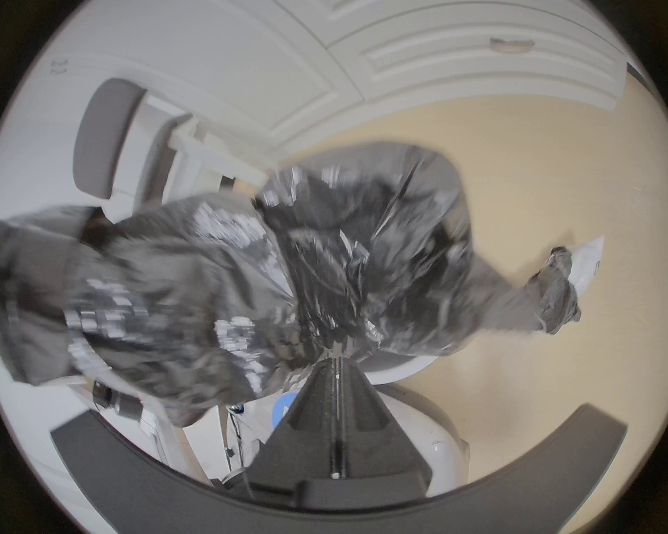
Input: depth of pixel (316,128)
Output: 0.519 m
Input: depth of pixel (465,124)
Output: 0.299 m
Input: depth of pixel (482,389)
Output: 0.217 m
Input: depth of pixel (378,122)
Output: 0.449 m
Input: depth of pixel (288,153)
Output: 0.672 m
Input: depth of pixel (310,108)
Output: 0.430 m
